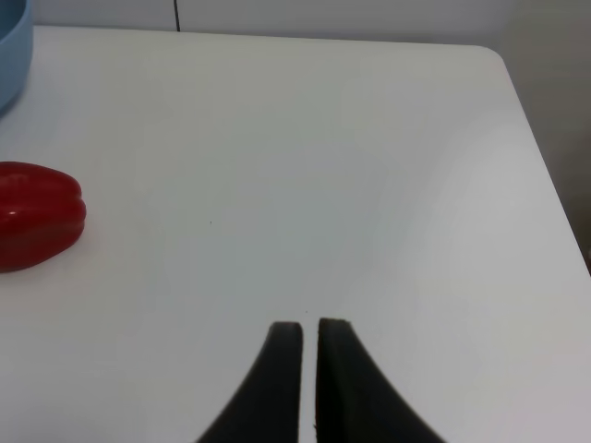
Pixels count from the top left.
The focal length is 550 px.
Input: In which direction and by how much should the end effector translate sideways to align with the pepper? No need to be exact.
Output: About 18 centimeters left.
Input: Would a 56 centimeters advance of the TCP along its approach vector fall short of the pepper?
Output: nope
